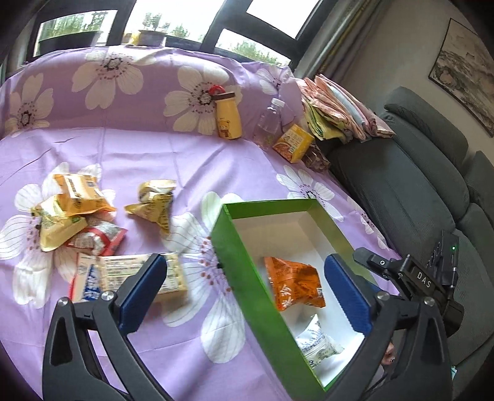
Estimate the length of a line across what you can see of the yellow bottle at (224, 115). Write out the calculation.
True size ≈ 6.8 cm
Opposite edges: (215, 117), (239, 113)
Size in pixels = √((239 − 215)² + (117 − 113)²) = 24 px
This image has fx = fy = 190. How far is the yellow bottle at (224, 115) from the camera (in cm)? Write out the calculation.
Depth = focal length × true size ÷ size in pixels = 190 × 6.8 ÷ 24 = 53.8 cm
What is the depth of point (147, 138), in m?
0.385
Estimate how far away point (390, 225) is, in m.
0.573
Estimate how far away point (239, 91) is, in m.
0.520
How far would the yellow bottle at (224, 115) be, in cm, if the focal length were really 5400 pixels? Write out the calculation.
Depth = focal length × true size ÷ size in pixels = 5400 × 6.8 ÷ 24 = 1530.0 cm
